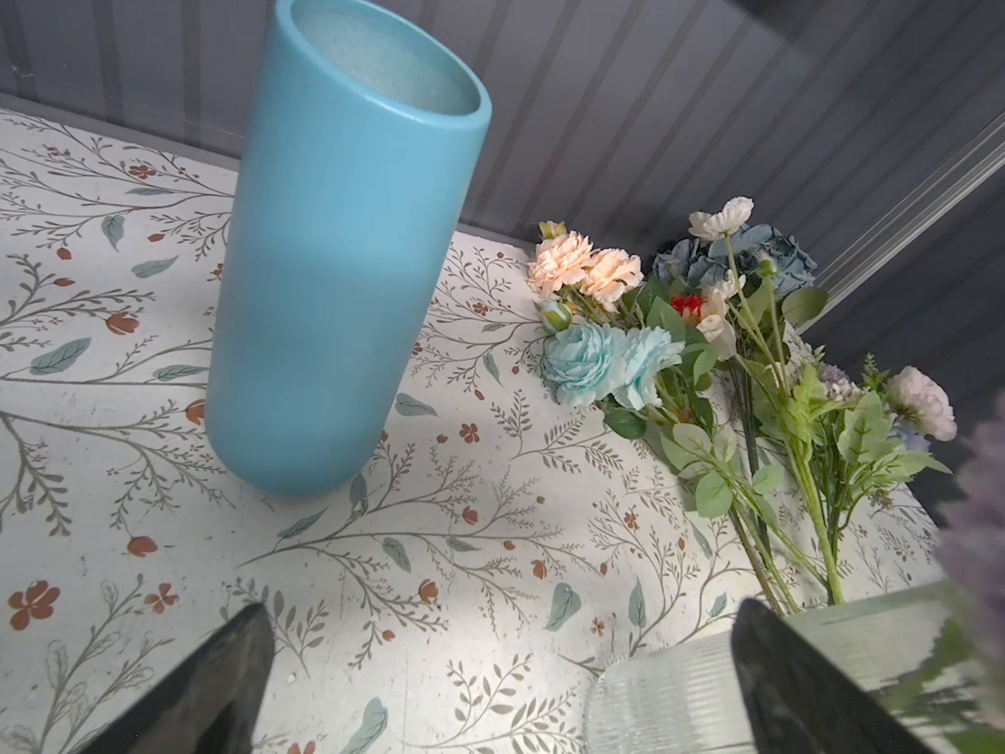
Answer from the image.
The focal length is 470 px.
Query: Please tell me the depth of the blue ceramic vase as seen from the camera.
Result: In this image, the depth of the blue ceramic vase is roughly 12.9 cm.
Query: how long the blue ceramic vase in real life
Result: End to end, the blue ceramic vase spans about 21.9 cm.
